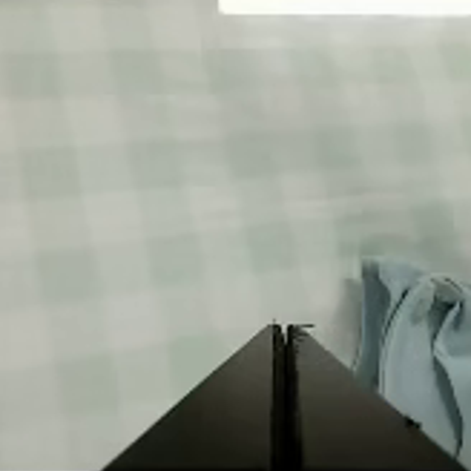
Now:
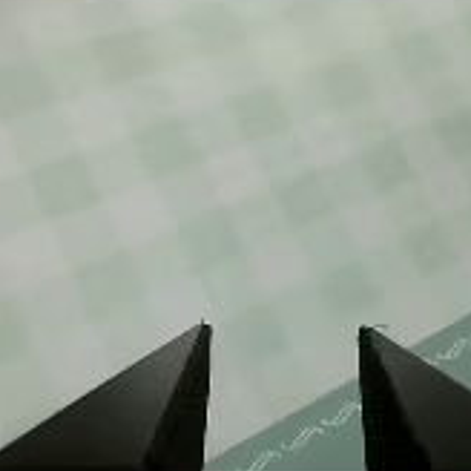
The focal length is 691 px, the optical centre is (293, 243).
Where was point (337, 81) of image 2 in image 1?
[411, 139]
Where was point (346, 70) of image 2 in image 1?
[420, 131]
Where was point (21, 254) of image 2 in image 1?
[108, 209]
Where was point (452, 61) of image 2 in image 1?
out of view
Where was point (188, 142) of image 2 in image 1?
[272, 154]
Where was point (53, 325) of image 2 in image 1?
[118, 279]
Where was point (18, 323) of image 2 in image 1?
[90, 268]
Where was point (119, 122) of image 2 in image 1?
[219, 120]
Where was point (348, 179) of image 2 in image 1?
[401, 225]
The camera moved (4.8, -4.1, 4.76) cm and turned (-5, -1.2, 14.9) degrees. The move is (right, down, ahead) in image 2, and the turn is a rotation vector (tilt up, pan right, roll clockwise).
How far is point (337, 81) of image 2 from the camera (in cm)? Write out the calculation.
Same point in image 1: (411, 139)
Lens distortion: small
With the camera's turn undone = (411, 139) rotated by (5, 1.2, -14.9) degrees = (389, 47)
Parallax in x = 389 − 337 = 52 px
Pixels from centre = 389 − 293 = 96 px
Depth = (focal length × move right − pixels from centre × move ahead) / parallax = (691 × 4.8 − 96 × 4.76) / 52 = (3316.8 − 456.96) / 52 = 2859.84 / 52 = 55.0 cm
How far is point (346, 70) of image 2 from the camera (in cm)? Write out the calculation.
Same point in image 1: (420, 131)
Lens distortion: small
With the camera's turn undone = (420, 131) rotated by (5, 1.2, -14.9) degrees = (396, 36)
Parallax in x = 396 − 346 = 50 px
Pixels from centre = 396 − 293 = 103 px
Depth = (focal length × move right − pixels from centre × move ahead) / parallax = (691 × 4.8 − 103 × 4.76) / 50 = (3316.8 − 490.28) / 50 = 2826.52 / 50 = 56.5 cm
